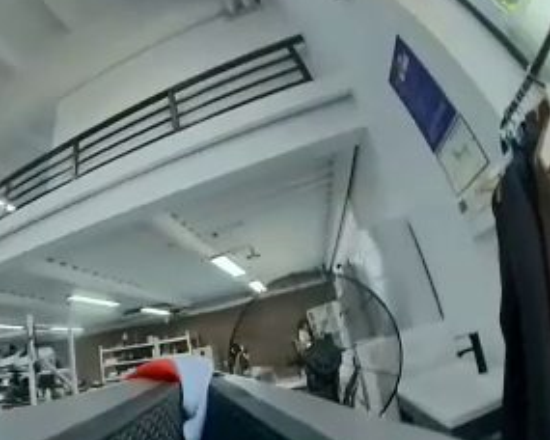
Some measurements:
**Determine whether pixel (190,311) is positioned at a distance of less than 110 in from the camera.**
nope

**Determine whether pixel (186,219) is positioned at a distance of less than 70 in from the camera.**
nope

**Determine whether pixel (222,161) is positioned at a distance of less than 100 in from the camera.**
yep

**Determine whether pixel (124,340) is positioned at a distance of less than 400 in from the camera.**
yep

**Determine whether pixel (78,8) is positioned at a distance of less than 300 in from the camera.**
yep

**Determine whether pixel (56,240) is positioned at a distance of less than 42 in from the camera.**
nope

